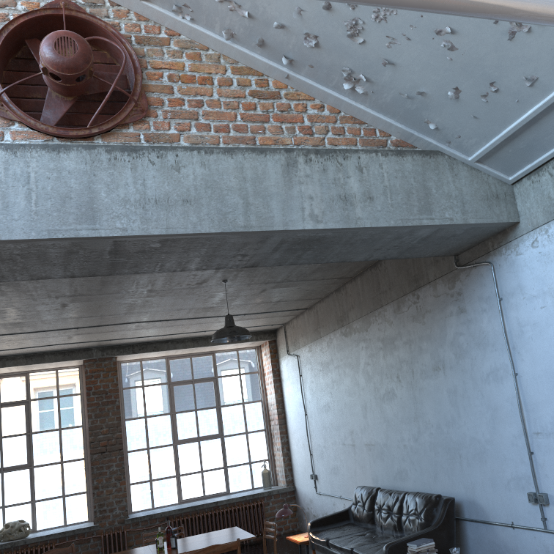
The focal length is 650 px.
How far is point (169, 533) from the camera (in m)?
7.154
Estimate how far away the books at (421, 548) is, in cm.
613.7
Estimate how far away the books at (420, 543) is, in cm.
614.3
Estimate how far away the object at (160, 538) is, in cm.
710.7
